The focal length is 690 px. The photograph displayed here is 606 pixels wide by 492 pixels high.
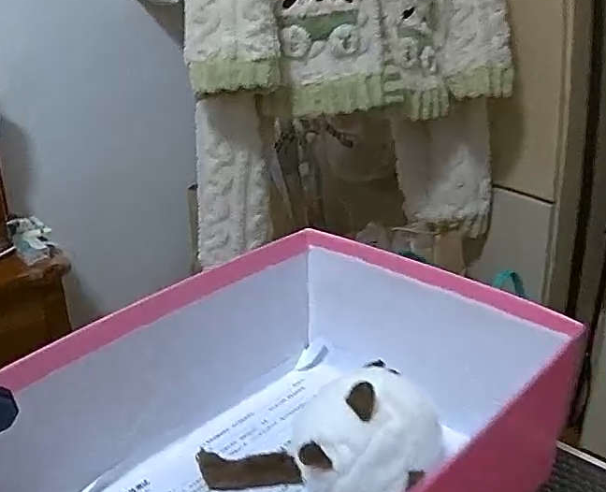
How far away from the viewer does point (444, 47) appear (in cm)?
112.8

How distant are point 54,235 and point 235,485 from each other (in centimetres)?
122.8

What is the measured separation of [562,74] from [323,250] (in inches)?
34.71

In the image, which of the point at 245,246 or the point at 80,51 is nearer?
the point at 245,246

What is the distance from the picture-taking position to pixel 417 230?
50.49 inches

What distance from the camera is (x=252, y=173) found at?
1075 millimetres

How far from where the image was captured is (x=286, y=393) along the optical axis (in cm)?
48.1

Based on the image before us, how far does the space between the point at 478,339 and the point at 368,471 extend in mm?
108

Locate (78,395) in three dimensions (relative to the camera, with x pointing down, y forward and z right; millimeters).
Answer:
(78, 359, -122)

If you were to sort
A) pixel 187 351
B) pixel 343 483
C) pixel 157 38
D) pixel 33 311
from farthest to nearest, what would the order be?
pixel 157 38, pixel 33 311, pixel 187 351, pixel 343 483

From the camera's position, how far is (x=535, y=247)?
1301mm

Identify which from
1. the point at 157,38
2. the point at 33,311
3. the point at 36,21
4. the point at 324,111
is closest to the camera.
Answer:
the point at 324,111

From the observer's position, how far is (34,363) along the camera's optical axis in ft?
1.099

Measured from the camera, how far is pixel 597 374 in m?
1.149

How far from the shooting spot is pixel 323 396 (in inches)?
14.66

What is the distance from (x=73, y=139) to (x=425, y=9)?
801mm

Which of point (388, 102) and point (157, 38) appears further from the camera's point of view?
point (157, 38)

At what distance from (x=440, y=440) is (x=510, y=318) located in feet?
0.262

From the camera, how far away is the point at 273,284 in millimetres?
464

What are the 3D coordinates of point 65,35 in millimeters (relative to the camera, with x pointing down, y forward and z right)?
(-471, 1393, -493)

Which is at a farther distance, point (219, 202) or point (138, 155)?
point (138, 155)

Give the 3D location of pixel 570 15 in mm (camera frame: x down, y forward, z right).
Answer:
(-423, 1118, 460)

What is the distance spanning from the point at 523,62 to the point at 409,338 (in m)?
0.921
